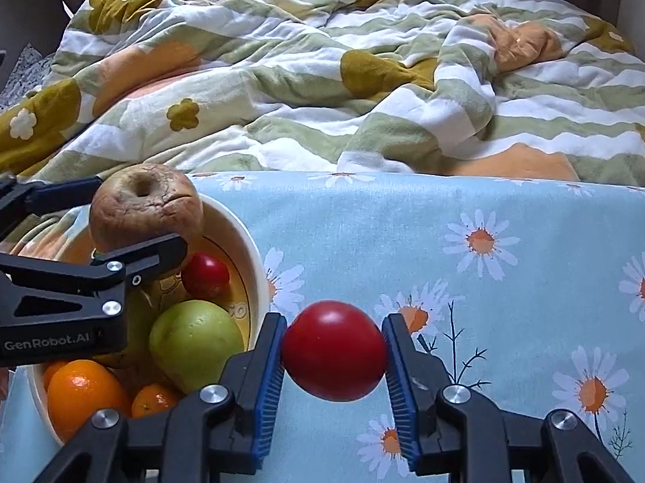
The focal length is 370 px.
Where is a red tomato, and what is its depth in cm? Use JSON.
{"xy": [331, 349], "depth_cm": 10.0}
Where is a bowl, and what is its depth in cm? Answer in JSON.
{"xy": [226, 239], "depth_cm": 23.5}
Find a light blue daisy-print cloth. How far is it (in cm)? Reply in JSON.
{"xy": [628, 309], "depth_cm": 19.0}
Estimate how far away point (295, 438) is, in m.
0.18
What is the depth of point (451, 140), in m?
0.47
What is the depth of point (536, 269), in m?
0.22
